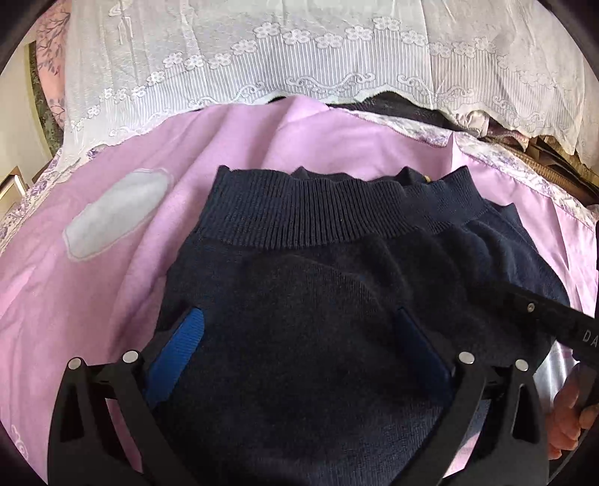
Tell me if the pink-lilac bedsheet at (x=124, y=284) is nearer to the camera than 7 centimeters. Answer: No.
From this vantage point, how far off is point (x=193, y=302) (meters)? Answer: About 0.11 meters.
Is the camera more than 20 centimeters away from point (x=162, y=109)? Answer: Yes.
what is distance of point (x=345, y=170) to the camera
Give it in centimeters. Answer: About 22 centimeters.
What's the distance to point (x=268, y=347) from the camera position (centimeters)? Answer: About 10 centimeters.
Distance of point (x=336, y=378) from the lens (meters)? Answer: About 0.09 meters.
